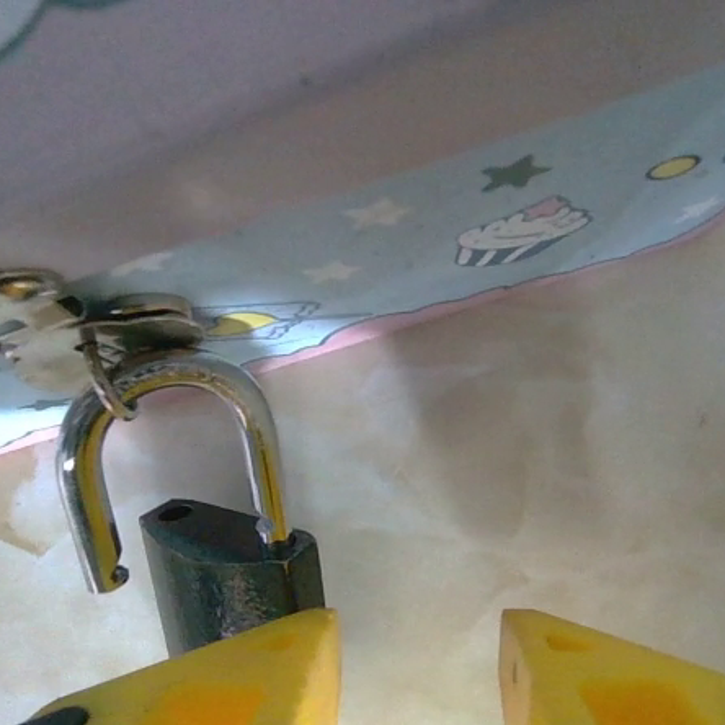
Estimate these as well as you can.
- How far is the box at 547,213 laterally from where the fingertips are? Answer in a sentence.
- The arm's lateral step to align the jaws with the box at 547,213 is 0.014 metres to the right.
